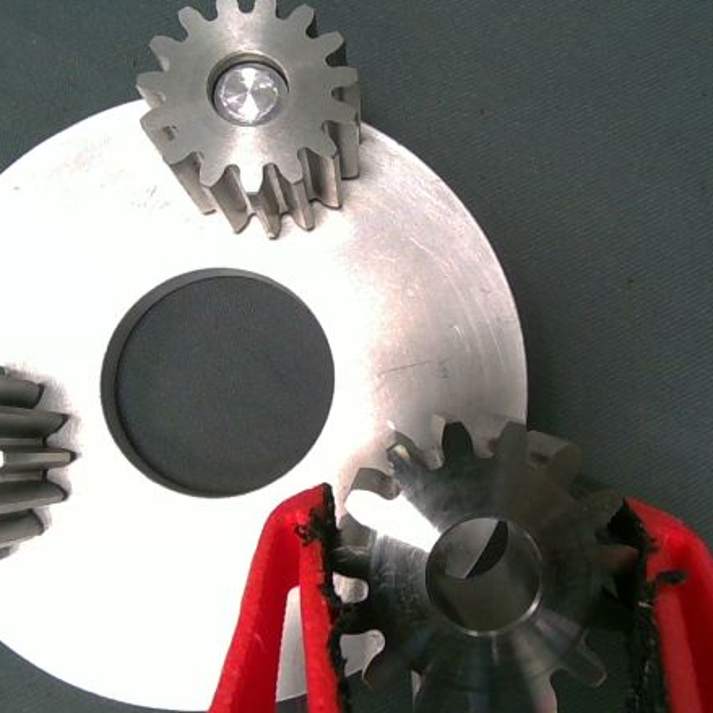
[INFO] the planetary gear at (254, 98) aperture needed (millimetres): 39
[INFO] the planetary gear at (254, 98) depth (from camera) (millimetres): 118
